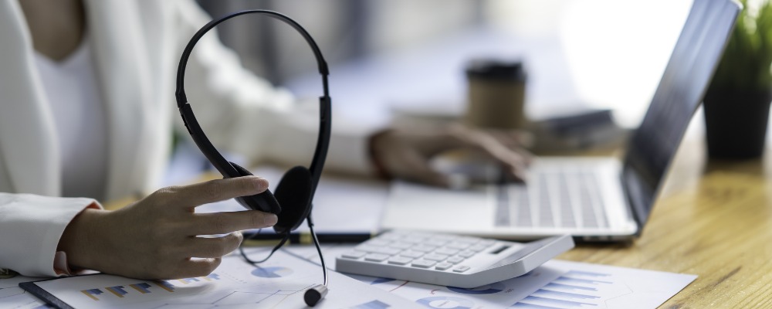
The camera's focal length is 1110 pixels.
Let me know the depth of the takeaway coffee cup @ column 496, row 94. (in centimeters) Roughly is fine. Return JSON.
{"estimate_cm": 138}

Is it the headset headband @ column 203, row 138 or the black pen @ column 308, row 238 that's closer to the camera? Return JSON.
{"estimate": "headset headband"}

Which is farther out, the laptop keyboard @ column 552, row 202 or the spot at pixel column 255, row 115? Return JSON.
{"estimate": "spot at pixel column 255, row 115"}

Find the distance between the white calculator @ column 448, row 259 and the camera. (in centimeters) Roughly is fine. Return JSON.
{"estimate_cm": 90}

